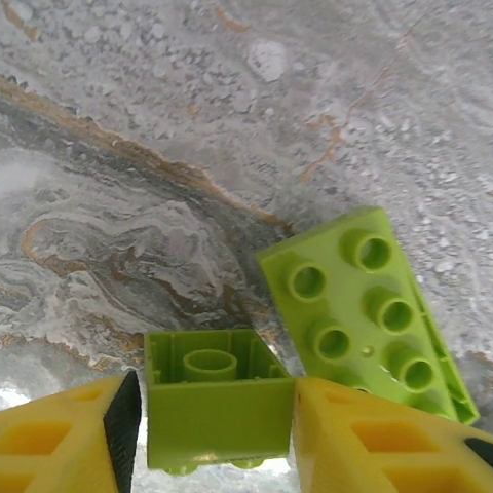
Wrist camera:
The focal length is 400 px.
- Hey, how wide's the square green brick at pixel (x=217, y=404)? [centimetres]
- It's about 3.1 centimetres across.
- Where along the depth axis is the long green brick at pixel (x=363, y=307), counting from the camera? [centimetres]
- 9.5 centimetres.
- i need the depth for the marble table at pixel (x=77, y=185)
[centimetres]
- Around 10.3 centimetres.
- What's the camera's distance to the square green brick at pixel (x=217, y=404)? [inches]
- I'd say 3.3 inches.
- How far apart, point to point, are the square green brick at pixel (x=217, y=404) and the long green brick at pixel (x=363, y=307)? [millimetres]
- Roughly 41 millimetres.
